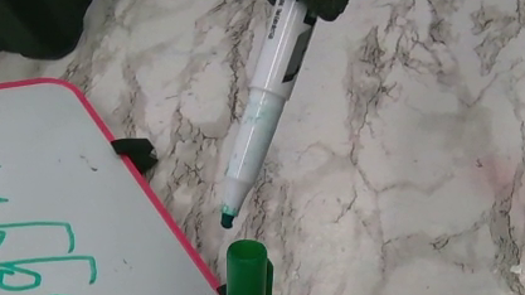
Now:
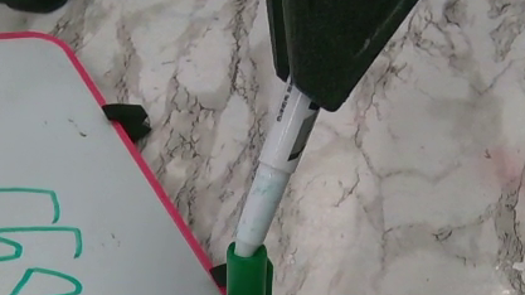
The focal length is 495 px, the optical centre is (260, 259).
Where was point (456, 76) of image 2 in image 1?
[444, 91]
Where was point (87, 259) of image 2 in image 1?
[101, 284]
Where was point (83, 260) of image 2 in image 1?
[98, 285]
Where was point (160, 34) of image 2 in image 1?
[163, 71]
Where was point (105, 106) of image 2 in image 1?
[113, 141]
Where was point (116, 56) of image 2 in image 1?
[122, 94]
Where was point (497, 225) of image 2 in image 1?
[493, 230]
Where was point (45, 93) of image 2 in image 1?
[58, 133]
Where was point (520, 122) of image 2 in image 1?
[509, 131]
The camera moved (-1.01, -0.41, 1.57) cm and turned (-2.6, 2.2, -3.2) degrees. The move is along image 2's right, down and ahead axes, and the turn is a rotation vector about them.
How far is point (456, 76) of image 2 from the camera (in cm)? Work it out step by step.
Same point in image 1: (444, 91)
Lens distortion: small
Without the rotation = (444, 91) rotated by (2.6, -2.2, 3.2) degrees = (435, 78)
Shift in x = 435 - 456 = -21 px
Pixels from centre = 435 - 260 = 175 px
Depth = (focal length × move right - pixels from centre × move ahead) / shift = (495 × (-1.01) - 175 × 1.57) / (-21) = (-499.95 - 274.75) / (-21) = -774.7 / (-21) = 36.9 cm
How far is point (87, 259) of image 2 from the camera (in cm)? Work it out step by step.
Same point in image 1: (101, 284)
Lens distortion: small
Without the rotation = (101, 284) rotated by (2.6, -2.2, 3.2) degrees = (79, 252)
Shift in x = 79 - 87 = -8 px, too small to triangulate
Depth by eye ≈ 28.9 cm
